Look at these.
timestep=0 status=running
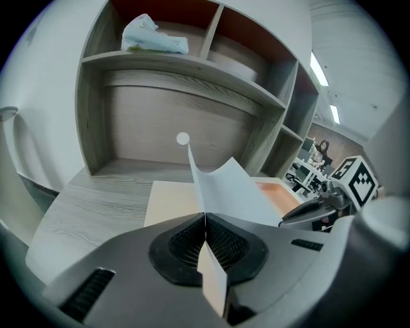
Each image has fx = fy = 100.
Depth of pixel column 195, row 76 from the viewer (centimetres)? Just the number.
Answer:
23.2
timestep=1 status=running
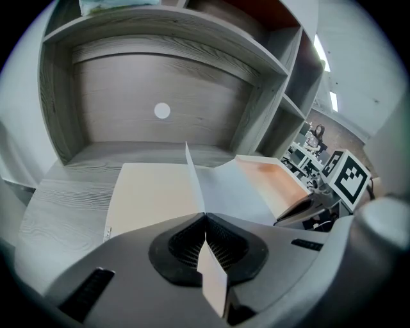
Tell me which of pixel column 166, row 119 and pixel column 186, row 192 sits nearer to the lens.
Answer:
pixel column 186, row 192
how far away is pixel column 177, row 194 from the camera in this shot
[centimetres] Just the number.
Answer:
18.6
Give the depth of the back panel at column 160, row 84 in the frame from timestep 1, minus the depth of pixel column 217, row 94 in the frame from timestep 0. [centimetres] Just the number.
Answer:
-7.5
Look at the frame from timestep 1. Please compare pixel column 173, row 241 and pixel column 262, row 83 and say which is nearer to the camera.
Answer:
pixel column 173, row 241
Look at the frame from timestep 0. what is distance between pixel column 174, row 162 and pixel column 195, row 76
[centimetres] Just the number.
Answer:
32.8
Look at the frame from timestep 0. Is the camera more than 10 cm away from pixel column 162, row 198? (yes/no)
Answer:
Yes.
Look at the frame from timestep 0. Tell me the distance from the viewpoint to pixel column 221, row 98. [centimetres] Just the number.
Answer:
30.3
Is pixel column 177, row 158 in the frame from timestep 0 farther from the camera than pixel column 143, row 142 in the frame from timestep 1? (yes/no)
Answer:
Yes.
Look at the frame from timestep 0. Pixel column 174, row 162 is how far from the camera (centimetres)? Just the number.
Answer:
40.5
